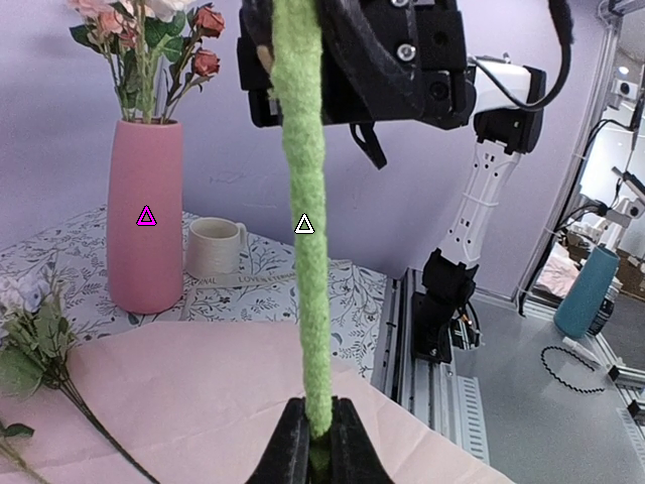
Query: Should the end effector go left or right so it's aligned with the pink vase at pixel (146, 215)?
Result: left
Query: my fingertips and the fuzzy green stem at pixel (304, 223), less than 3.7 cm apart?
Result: nope
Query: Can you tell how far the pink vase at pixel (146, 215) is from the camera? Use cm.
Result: 39.5 cm
